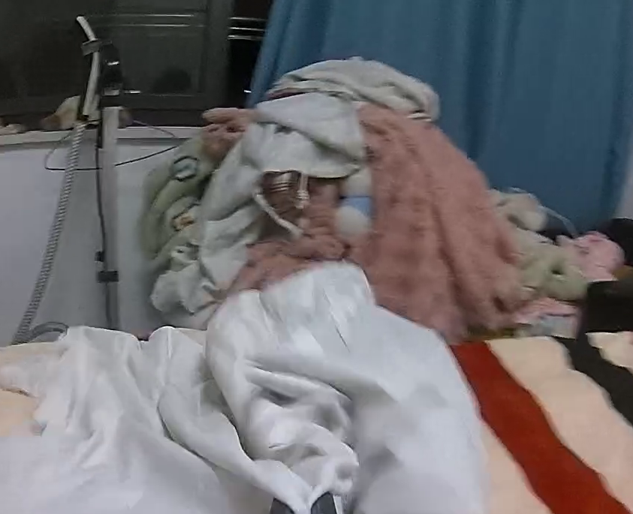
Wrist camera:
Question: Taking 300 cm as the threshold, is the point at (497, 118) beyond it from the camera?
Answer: no

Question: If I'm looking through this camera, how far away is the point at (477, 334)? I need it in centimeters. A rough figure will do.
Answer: ~127 cm

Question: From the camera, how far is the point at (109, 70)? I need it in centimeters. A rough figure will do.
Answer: ~120 cm

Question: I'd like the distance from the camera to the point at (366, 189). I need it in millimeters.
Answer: ~1238 mm

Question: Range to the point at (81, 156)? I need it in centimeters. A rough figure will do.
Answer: ~138 cm

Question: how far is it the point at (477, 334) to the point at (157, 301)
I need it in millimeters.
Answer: ~768 mm

